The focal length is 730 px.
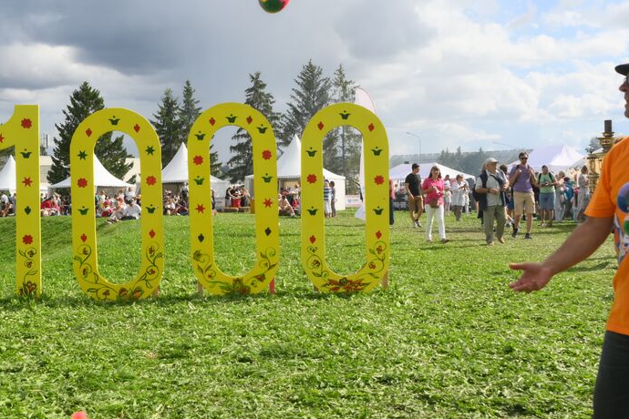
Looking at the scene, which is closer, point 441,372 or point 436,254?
point 441,372

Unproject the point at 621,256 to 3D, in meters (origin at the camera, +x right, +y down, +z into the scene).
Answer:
(1.39, 0.22, 3.48)

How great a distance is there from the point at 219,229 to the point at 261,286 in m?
13.5

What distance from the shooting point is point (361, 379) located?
614 centimetres

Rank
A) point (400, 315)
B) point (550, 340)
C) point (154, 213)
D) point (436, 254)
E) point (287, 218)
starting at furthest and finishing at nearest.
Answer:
point (287, 218)
point (436, 254)
point (154, 213)
point (400, 315)
point (550, 340)

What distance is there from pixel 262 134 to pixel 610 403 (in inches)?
320

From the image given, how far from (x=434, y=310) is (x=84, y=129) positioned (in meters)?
5.79

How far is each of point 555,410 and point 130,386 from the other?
3.32 m

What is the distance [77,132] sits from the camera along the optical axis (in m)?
10.9

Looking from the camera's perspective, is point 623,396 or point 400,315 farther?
point 400,315

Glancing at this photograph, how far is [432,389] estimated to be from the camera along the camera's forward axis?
5880 millimetres

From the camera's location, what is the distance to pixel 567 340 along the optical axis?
7639 mm

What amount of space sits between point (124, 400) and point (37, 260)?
575 centimetres

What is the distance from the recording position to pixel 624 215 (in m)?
3.26

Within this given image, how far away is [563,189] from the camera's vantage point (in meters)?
28.3

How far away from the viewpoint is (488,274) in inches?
496

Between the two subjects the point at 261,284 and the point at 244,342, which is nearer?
the point at 244,342

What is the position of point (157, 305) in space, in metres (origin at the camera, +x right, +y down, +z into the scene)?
(-2.22, 1.36, 10.03)

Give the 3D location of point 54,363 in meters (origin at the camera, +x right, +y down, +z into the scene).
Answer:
(-2.50, 1.48, 6.72)

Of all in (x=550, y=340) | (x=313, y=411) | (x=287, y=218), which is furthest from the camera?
(x=287, y=218)

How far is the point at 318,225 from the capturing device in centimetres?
1085

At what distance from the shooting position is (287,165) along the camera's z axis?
1502 inches

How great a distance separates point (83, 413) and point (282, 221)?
25912mm
